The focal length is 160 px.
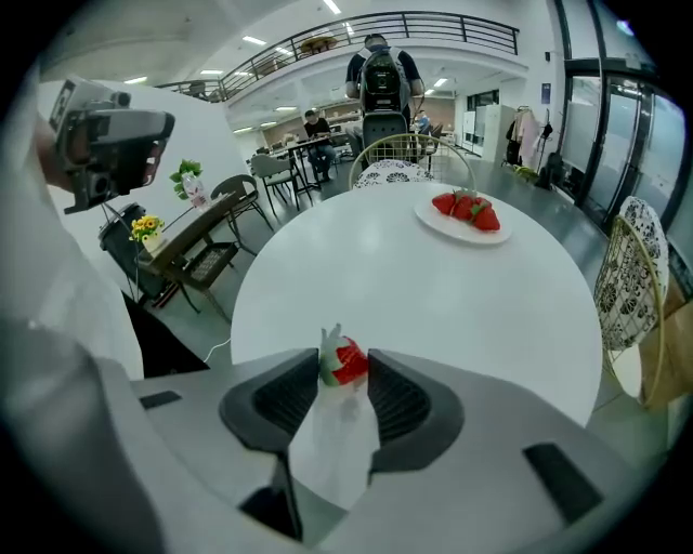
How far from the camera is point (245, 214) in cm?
251.5

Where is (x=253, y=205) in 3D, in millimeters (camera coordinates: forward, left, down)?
(1825, 1154, -848)

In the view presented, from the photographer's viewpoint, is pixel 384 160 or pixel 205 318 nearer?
pixel 384 160

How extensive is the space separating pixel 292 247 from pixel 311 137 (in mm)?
3085

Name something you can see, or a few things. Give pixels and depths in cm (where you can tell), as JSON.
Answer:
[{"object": "strawberry", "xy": [350, 359]}, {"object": "table", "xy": [455, 313], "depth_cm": 13.3}, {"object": "plate", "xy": [459, 229], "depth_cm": 19.6}]

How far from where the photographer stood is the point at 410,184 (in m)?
0.342

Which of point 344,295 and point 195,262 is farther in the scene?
point 195,262

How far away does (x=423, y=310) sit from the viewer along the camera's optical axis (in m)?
0.142

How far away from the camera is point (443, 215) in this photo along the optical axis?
223 millimetres

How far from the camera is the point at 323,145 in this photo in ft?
7.940

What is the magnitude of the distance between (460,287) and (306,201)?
245.3 cm

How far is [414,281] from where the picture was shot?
6.49 inches

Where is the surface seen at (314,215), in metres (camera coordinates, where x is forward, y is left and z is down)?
(0.307, 0.060, -0.110)

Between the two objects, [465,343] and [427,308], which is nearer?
[465,343]

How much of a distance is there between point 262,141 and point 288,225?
620.9cm

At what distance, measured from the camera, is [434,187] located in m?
0.315

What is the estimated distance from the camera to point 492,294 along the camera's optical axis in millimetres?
134

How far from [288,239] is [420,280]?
0.212m
